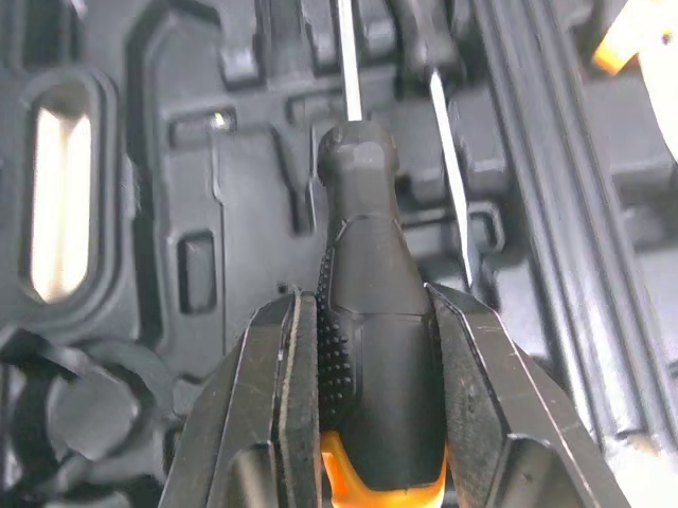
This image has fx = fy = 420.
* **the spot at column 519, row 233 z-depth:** 131mm.
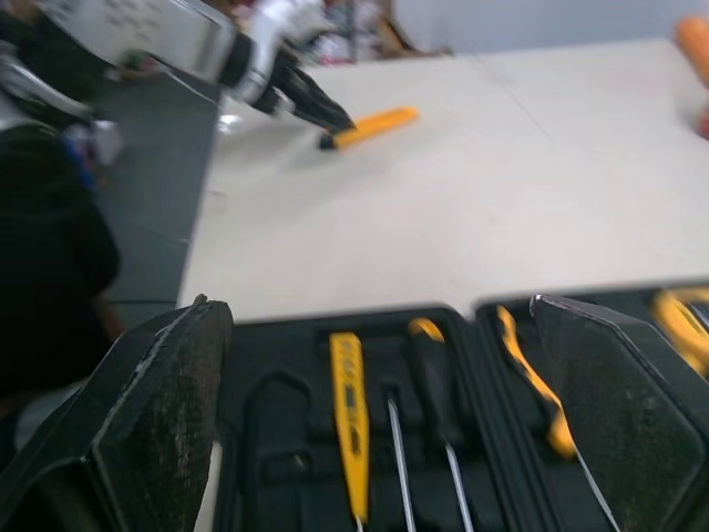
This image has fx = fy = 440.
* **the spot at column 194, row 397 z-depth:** 75mm.
